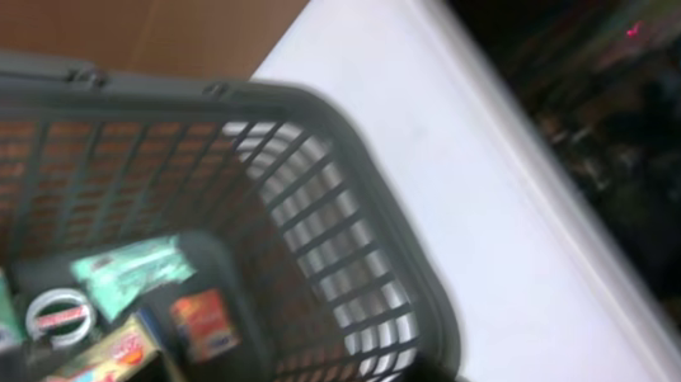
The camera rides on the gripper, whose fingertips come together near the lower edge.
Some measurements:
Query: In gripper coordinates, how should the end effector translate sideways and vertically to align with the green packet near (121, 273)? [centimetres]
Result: 18.0 centimetres left and 16.9 centimetres down.
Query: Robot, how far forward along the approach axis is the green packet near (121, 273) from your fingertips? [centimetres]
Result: Approximately 31.1 centimetres.
